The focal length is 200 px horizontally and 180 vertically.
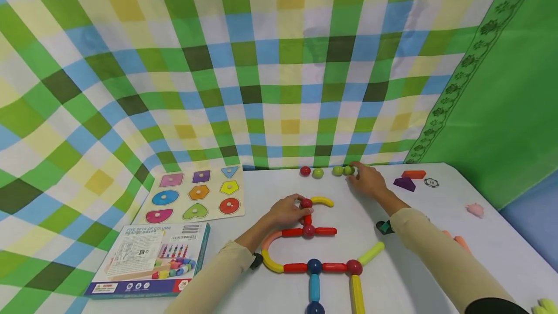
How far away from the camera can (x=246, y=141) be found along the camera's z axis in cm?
64.7

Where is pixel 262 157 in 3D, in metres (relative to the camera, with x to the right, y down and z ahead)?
(-0.043, -0.003, 0.692)

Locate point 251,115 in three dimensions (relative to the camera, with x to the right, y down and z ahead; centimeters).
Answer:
(-6.7, -13.2, 57.6)

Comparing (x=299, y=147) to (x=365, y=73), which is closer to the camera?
(x=365, y=73)

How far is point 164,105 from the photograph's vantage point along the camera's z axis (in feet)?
1.759

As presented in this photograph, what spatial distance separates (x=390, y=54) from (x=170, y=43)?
465 mm

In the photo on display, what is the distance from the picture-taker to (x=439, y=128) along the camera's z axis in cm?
59.5

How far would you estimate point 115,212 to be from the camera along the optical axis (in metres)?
0.547

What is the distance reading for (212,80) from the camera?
493 millimetres

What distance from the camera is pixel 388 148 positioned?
64.7cm

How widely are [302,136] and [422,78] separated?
333 mm

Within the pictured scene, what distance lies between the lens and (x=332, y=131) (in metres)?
0.594

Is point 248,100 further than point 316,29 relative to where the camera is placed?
Yes

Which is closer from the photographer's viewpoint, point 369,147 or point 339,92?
point 339,92

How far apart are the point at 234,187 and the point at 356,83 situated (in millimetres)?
466

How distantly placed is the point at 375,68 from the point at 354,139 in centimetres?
22.3

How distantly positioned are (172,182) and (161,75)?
375 millimetres

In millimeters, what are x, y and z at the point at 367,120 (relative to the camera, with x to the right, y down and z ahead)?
(251, -113, 559)

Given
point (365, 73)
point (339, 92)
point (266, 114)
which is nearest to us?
point (365, 73)

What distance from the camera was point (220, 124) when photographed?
594 millimetres

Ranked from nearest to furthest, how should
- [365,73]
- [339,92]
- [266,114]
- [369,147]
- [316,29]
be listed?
[316,29] < [365,73] < [339,92] < [266,114] < [369,147]

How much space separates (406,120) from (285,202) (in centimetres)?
41.9

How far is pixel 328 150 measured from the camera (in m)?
0.649
